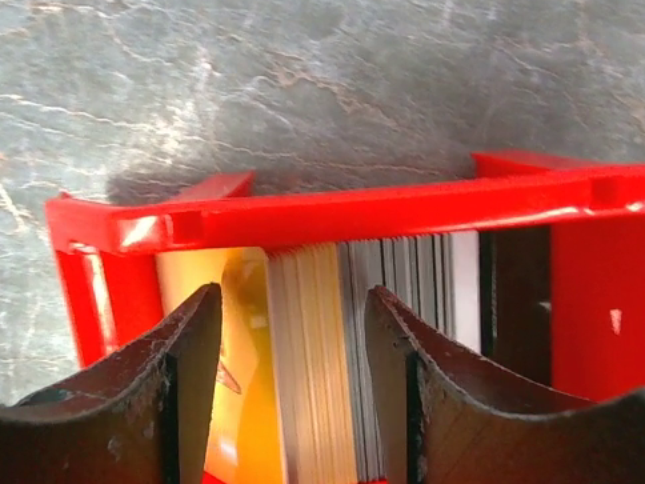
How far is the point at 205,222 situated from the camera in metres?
0.112

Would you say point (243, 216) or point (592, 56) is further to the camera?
point (592, 56)

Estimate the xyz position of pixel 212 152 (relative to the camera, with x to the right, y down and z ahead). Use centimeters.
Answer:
(-3.9, -3.2, 18.5)

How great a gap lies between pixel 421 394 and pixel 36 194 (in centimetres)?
16.4

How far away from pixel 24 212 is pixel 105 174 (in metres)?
0.035

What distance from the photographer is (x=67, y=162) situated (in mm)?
184

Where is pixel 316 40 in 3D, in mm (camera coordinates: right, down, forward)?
(-2, -69, 178)

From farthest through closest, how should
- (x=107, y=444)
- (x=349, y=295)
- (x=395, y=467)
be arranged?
(x=349, y=295), (x=395, y=467), (x=107, y=444)

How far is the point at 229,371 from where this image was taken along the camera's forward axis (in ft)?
0.545

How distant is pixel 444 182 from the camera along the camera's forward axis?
19.0 centimetres

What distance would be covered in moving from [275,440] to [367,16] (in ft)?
0.466

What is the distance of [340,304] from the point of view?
170mm

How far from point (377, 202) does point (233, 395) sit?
9.1cm

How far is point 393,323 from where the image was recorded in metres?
0.113

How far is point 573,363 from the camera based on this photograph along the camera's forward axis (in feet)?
0.626

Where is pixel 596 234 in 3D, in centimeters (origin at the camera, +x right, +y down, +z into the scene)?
(8.6, -0.3, 16.7)

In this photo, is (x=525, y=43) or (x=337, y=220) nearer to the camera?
(x=337, y=220)

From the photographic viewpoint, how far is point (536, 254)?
0.196 metres

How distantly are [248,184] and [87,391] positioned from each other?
10.9cm

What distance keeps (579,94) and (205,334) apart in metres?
0.151

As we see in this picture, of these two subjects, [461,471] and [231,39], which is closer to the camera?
[461,471]

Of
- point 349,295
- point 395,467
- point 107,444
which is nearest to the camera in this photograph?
point 107,444

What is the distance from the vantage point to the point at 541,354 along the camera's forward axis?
20.6 centimetres
